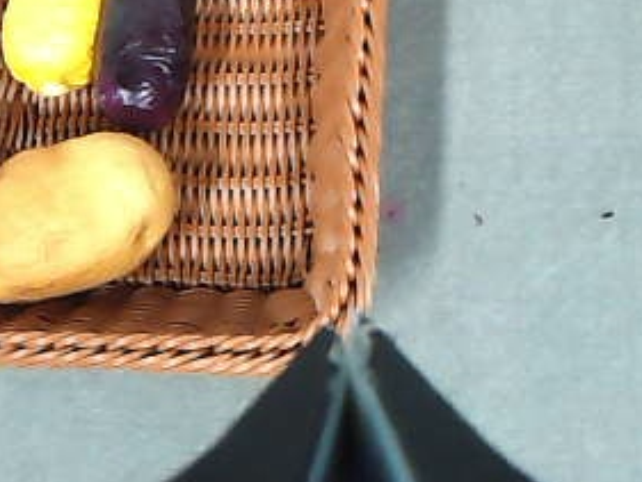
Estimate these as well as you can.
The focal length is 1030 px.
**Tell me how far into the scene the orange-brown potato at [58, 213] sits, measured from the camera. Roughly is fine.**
39 cm

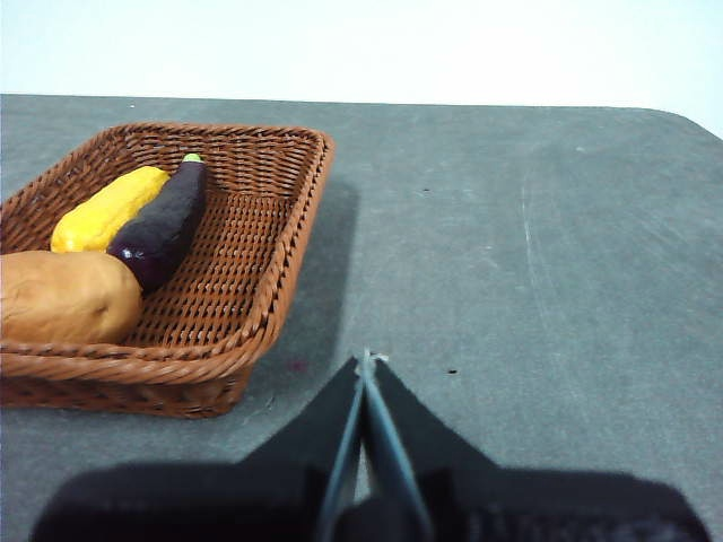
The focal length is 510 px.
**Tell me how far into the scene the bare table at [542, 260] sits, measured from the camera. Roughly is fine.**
39 cm

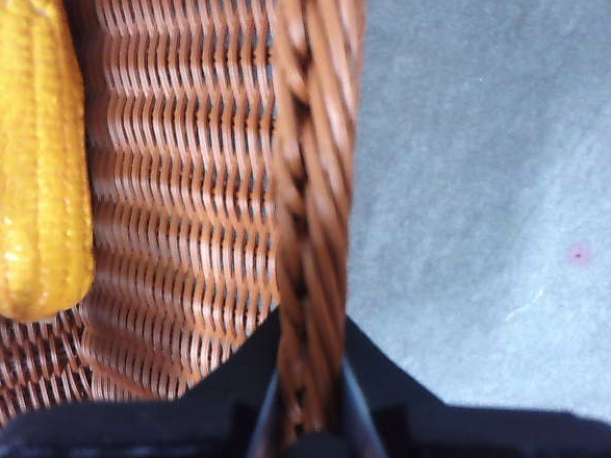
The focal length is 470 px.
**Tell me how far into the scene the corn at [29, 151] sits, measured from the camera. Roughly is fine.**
19 cm

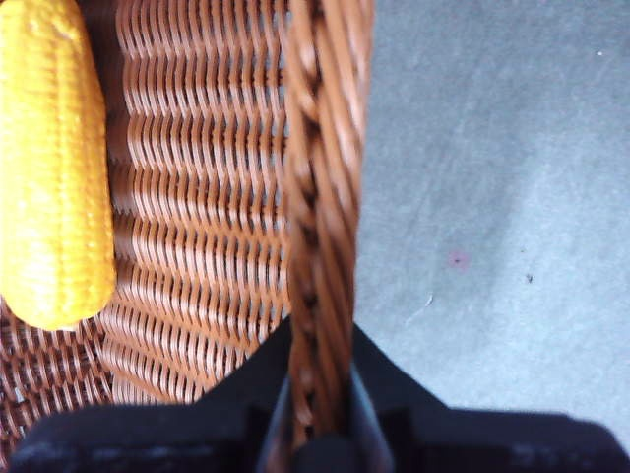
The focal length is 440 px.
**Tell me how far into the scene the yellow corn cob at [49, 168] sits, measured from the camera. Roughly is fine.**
18 cm

